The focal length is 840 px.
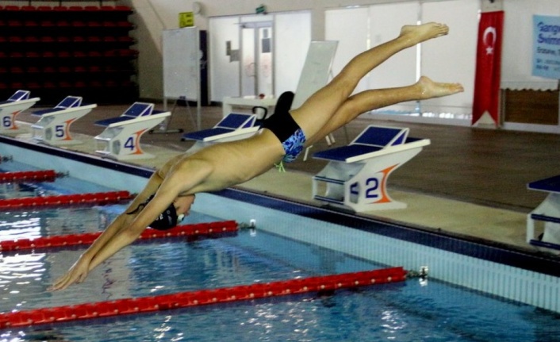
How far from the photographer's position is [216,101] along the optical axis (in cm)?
2083

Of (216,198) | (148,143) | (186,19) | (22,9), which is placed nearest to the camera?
(216,198)

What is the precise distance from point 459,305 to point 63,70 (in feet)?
60.2

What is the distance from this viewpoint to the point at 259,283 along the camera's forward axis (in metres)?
5.66

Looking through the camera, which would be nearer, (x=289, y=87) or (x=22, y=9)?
(x=289, y=87)

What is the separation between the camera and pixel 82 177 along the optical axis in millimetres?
10805

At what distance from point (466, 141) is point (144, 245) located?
6.21m

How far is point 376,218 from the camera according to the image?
653 cm

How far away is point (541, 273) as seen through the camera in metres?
5.11

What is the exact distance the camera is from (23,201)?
8.76 meters

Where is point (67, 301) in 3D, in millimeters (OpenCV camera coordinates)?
(-1321, 815, 5254)

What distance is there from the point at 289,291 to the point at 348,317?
1.79ft

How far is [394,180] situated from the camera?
847 centimetres

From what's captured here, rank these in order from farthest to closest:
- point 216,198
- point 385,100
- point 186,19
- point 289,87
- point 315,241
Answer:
point 289,87, point 186,19, point 216,198, point 315,241, point 385,100

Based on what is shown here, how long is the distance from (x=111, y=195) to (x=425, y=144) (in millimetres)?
3793

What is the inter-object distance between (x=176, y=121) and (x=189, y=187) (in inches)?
487

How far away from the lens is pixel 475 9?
543 inches

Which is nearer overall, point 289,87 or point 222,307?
point 222,307

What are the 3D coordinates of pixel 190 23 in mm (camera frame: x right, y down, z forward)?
(-1625, -2687, 15367)

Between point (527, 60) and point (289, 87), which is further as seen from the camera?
point (289, 87)

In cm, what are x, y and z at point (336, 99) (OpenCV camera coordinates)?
(31, -39, 465)

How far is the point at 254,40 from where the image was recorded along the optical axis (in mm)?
19297

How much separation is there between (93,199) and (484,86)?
7163 millimetres
